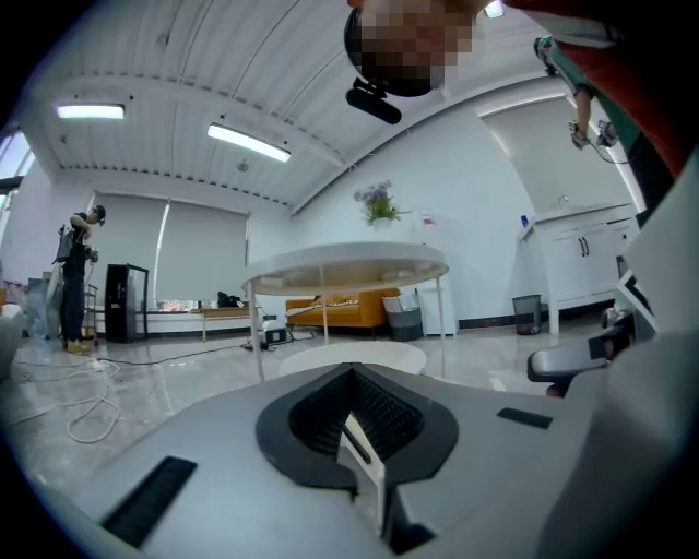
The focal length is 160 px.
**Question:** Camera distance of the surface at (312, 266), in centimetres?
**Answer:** ~23.4 cm

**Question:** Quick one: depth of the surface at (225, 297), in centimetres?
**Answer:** ~246.9 cm

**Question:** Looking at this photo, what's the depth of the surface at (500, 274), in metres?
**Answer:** ~1.248 m

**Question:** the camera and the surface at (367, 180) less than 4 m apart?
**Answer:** yes

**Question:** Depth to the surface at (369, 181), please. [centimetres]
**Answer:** ~230.7 cm

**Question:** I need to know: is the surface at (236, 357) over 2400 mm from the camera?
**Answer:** no

